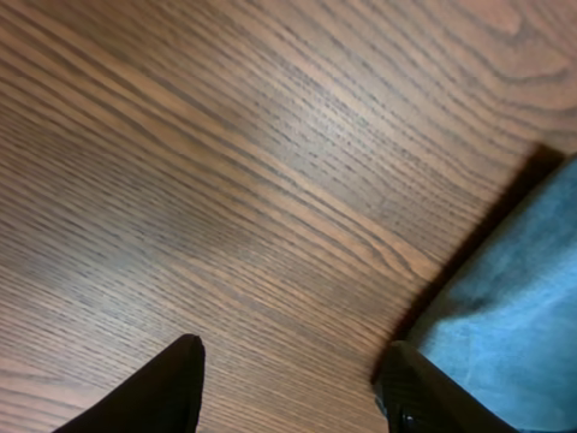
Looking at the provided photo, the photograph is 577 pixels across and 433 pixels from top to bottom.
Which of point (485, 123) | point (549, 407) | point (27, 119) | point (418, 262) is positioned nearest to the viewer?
point (27, 119)

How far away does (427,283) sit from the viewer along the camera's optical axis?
227 millimetres

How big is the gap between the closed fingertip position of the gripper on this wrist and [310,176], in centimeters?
11.4

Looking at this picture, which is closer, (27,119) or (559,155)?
(27,119)

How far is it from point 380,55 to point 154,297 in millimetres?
164

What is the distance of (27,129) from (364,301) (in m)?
0.187

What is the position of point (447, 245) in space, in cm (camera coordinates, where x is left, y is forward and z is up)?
(-9.1, 22.1, -1.7)

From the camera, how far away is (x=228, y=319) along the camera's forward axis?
21.5cm

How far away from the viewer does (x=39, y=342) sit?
201 millimetres

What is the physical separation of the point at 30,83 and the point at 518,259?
24.9 cm

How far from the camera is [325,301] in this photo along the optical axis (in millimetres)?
221

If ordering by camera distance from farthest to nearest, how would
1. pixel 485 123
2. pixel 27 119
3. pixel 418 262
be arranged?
pixel 418 262 → pixel 485 123 → pixel 27 119

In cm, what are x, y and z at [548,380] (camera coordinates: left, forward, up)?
(-17.8, 26.1, -11.2)

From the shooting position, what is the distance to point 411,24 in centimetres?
17.8

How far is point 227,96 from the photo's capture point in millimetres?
177

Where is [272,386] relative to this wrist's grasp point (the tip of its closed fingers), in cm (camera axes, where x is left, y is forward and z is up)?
(1.1, 13.9, -6.8)

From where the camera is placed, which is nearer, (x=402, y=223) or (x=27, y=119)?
(x=27, y=119)

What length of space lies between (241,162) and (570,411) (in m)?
0.295

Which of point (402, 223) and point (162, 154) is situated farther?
point (402, 223)

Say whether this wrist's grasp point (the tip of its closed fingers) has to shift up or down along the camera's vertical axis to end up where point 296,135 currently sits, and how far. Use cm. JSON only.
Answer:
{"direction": "up", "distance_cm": 7.3}

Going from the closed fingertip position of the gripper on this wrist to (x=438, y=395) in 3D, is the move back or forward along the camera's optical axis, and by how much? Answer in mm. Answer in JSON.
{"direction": "back", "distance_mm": 30}

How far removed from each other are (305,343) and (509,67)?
0.600ft

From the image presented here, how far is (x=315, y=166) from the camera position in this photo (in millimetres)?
194

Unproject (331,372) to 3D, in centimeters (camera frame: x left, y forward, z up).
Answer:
(-2.6, 23.8, -9.5)

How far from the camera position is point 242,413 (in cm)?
23.8

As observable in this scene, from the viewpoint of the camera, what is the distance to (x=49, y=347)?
0.666ft
